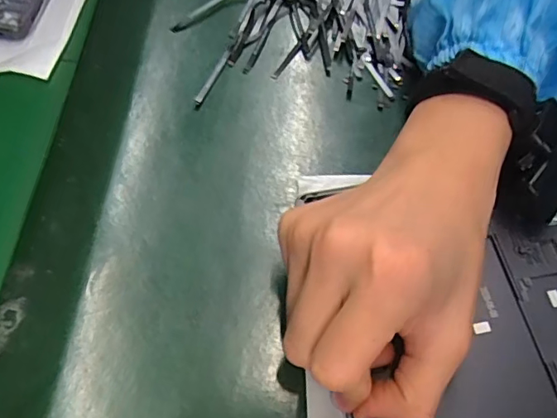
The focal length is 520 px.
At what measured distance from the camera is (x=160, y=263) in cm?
27.0

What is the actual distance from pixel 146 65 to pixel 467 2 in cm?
19.2

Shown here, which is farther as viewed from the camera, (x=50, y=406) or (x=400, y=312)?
(x=50, y=406)

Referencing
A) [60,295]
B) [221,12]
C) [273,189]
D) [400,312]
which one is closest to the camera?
[400,312]

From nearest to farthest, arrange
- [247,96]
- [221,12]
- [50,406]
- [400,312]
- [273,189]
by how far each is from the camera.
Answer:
[400,312], [50,406], [273,189], [247,96], [221,12]

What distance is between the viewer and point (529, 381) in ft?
0.82

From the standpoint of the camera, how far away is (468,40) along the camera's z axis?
28.0 cm

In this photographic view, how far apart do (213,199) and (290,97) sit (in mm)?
88

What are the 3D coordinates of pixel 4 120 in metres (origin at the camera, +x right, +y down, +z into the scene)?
(-0.165, -0.053, 0.317)

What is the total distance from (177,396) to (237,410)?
29 millimetres

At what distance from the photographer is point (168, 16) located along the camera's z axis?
0.35 meters

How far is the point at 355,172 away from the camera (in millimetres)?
303

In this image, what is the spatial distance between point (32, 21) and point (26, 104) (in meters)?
0.07

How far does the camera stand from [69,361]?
24.1 centimetres

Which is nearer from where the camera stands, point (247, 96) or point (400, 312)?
point (400, 312)

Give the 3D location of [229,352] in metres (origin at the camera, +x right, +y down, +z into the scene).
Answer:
(-0.024, 0.070, 0.251)

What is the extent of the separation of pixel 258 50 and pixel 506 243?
0.647ft

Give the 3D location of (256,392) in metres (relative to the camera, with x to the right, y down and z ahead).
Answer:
(-0.010, 0.087, 0.242)

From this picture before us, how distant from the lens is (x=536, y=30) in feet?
0.90

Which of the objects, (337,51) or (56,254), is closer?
(56,254)

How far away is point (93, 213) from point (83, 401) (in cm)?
9.6

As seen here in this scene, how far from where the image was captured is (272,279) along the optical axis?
0.889ft

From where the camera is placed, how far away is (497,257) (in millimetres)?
277
